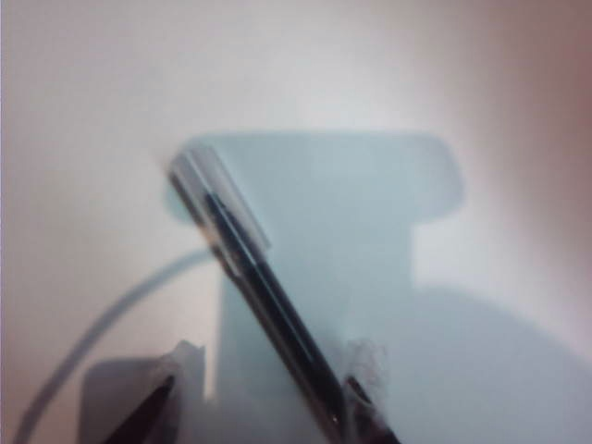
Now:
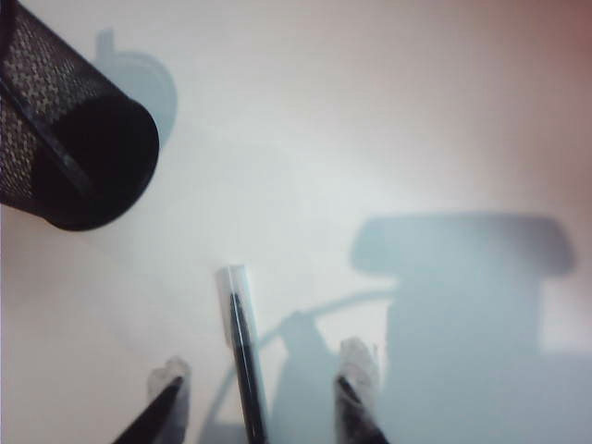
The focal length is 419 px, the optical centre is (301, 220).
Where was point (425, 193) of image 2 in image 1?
[397, 93]
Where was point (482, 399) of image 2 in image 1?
[410, 373]
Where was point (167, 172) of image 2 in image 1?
out of view
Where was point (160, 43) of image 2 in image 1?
out of view
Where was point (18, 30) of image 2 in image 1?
out of view
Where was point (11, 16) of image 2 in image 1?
out of view
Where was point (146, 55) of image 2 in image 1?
out of view
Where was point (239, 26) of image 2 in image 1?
out of view
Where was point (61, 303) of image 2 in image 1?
out of view
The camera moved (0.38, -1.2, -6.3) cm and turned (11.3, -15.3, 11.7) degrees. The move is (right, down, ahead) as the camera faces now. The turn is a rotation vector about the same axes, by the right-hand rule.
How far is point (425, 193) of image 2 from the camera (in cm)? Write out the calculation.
Match in image 1: (397, 93)
Lens distortion: small
Corrected for the turn = (397, 93) rotated by (-11.3, 15.3, -11.7) degrees = (495, 142)
Disparity in x = 495 - 425 = 70 px
Pixels from centre = 495 - 301 = 194 px
Depth = (focal length * move right - pixels from centre * move ahead) / disparity = (419 * 0.38 - 194 * (-6.3)) / 70 = (159.22 - (-1222.2)) / 70 = 1381.42 / 70 = 19.7 cm
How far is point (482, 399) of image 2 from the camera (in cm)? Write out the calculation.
Match in image 1: (410, 373)
Lens distortion: small
Corrected for the turn = (410, 373) rotated by (-11.3, 15.3, -11.7) degrees = (608, 459)
Disparity in x = 608 - 482 = 126 px
Pixels from centre = 608 - 301 = 307 px
Depth = (focal length * move right - pixels from centre * move ahead) / disparity = (419 * 0.38 - 307 * (-6.3)) / 126 = (159.22 - (-1934.1)) / 126 = 2093.32 / 126 = 16.6 cm
